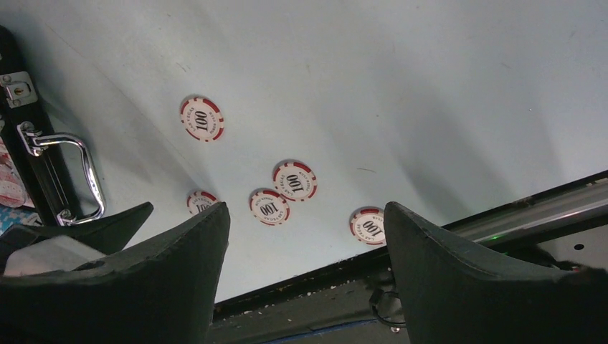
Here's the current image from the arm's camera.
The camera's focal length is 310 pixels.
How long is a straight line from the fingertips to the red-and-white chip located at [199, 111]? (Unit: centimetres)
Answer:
That's about 16.2 cm.
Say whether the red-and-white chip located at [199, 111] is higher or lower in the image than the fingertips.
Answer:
The red-and-white chip located at [199, 111] is higher in the image.
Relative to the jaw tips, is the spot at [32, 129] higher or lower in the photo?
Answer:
In the photo, the spot at [32, 129] appears higher than the jaw tips.
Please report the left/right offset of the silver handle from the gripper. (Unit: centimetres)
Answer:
It's 25.3 cm left.
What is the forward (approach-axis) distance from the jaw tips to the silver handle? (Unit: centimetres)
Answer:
Still 12.3 cm.
